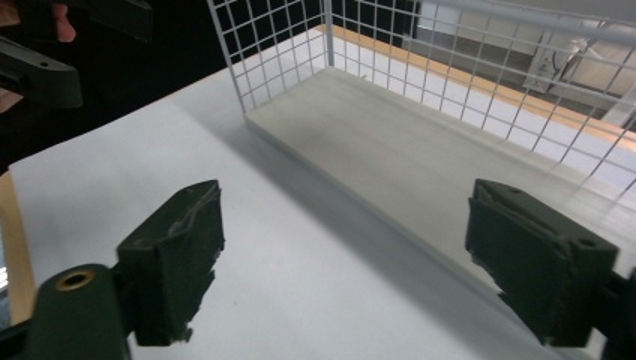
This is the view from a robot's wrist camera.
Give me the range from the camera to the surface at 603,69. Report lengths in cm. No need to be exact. 130 centimetres
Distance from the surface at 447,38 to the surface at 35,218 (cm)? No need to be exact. 190 centimetres
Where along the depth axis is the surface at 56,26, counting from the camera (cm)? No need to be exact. 21 centimetres
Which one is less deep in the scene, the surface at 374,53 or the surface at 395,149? the surface at 395,149
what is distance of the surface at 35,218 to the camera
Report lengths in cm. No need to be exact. 34 centimetres
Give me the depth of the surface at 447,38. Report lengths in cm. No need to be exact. 174 centimetres
